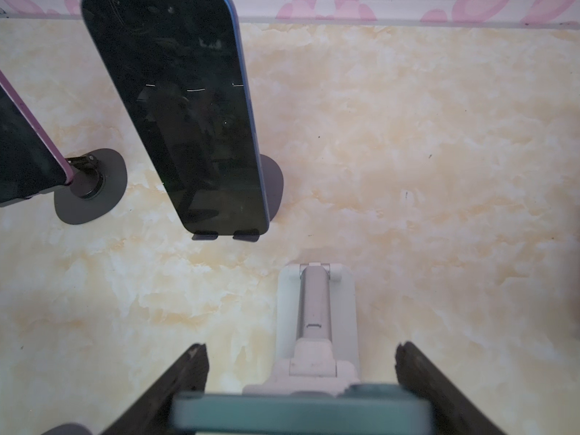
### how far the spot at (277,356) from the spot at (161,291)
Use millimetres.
121 mm

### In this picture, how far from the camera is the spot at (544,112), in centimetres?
23.6 cm

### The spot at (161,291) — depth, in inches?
9.1 in

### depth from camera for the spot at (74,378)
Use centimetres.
21.8 cm

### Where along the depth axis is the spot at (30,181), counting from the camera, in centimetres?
21.1 cm

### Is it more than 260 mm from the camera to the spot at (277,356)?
nope

